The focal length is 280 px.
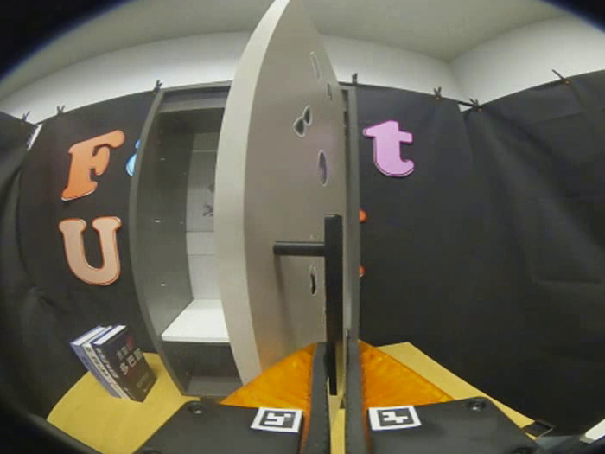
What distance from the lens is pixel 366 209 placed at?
1044 millimetres

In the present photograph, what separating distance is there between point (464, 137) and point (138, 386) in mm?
1693

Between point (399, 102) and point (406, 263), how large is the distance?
2.661ft

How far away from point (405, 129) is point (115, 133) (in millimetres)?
1220

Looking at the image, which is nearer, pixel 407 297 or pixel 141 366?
pixel 141 366

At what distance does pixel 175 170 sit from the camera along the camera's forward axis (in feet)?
2.200

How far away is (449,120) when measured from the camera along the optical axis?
1125 millimetres

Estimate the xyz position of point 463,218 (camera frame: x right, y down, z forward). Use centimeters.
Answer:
(69.8, -5.6, 109.6)

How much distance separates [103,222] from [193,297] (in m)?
0.518

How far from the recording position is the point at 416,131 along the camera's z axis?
1097 millimetres

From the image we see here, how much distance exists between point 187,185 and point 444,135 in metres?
1.081

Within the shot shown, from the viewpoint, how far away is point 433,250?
1.068 meters

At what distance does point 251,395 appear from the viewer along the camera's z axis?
8.0cm

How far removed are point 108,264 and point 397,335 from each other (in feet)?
3.886

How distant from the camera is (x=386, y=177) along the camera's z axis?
1063 mm

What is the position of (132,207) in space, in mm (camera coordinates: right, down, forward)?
(-316, -46, 457)

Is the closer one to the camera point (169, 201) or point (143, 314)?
point (143, 314)

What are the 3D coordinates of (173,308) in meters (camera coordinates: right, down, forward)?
(-0.313, 0.212, 0.600)

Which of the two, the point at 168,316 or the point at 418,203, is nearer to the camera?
the point at 168,316

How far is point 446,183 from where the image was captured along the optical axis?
109.5cm

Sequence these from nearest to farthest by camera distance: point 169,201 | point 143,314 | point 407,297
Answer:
point 143,314
point 169,201
point 407,297

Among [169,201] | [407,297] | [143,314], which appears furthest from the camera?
[407,297]

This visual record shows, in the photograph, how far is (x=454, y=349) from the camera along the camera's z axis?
1.057 metres
